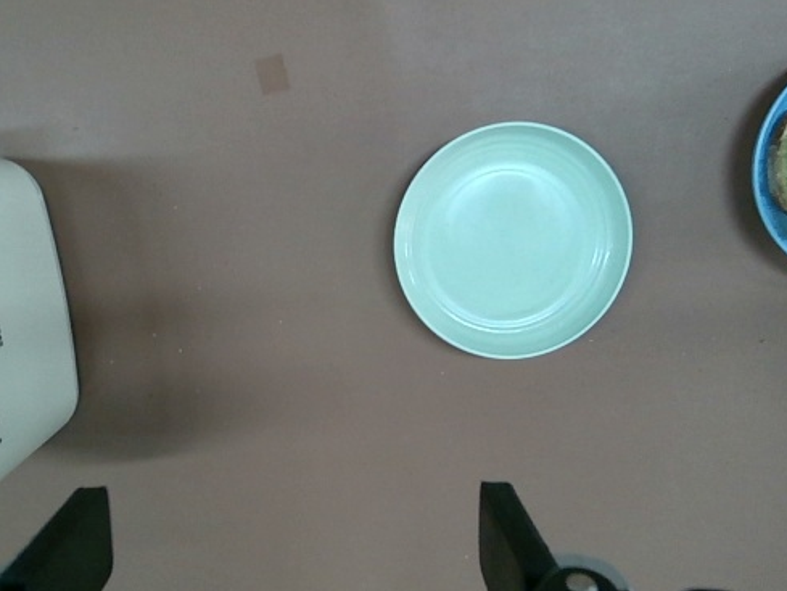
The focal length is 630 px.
* **the pale green plate width (m):** 0.200
* **the pale green plate distance from viewpoint (m):** 0.537
